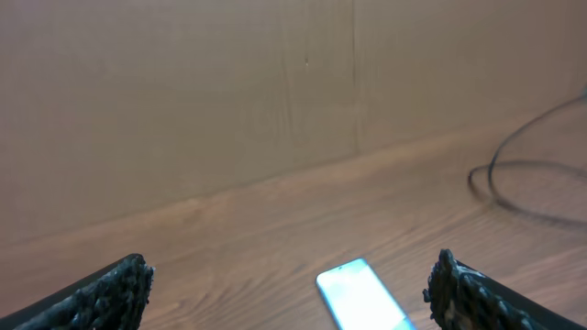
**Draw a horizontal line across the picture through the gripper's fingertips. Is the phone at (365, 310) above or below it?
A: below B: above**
A

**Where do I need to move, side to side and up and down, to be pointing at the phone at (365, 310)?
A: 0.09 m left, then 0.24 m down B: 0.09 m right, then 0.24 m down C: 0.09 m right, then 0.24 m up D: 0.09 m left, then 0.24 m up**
B

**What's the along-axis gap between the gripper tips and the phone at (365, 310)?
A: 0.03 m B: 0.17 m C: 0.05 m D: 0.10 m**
B

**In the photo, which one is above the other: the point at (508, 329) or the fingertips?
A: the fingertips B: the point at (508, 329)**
A

